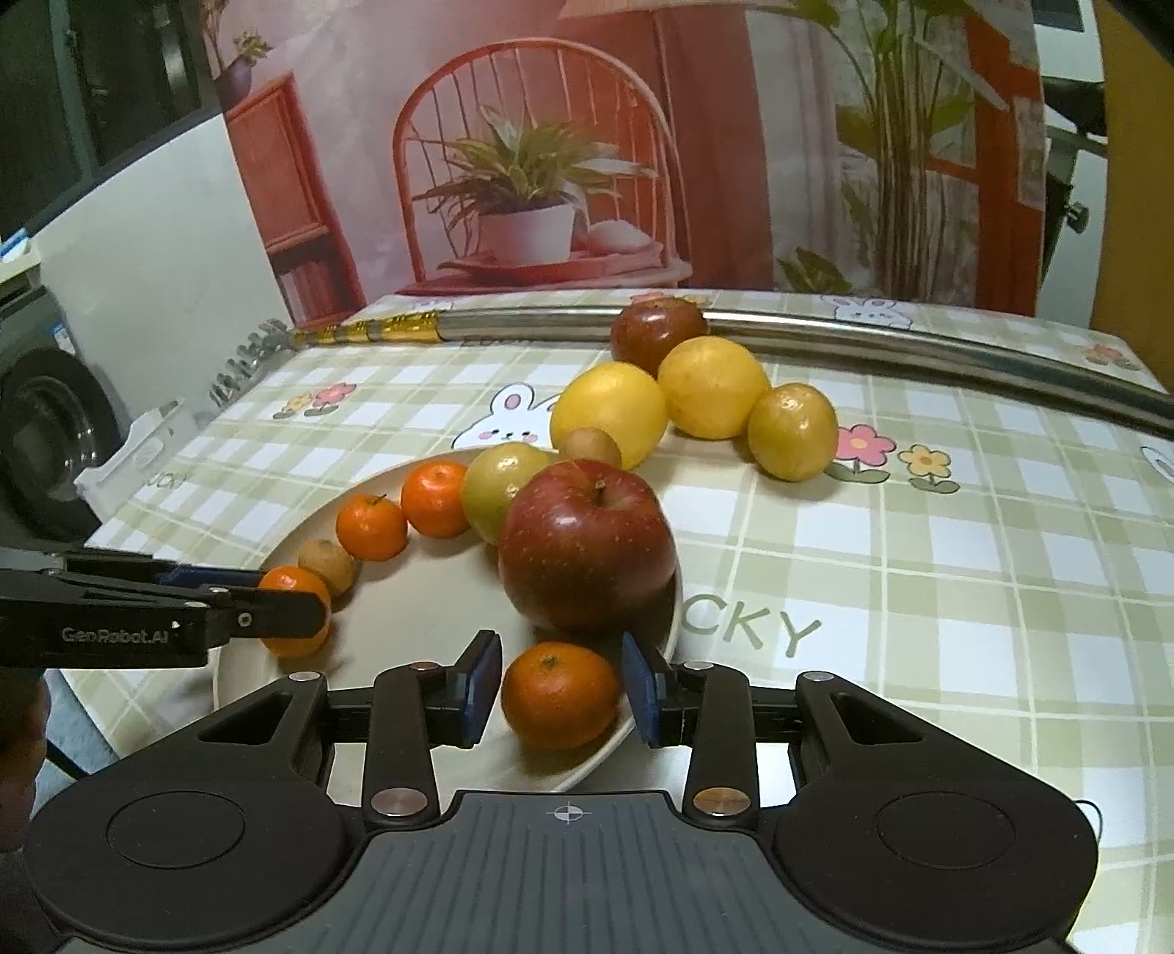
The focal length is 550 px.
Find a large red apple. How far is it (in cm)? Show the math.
Position in the image: (587, 546)
Endpoints: (500, 573), (665, 517)
Span in pixels = √((665 − 500)² + (573 − 517)²) = 174 px
Actual span ≈ 5.9 cm
Distance = focal length × actual span ÷ span in pixels = 550 × 5.9 ÷ 174 = 18.6 cm
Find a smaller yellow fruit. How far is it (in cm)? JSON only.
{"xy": [792, 432], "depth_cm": 23.9}
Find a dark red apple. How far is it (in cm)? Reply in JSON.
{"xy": [657, 334], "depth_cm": 30.6}
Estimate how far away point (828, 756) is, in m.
0.062
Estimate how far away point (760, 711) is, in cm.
8.6
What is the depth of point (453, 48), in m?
0.521
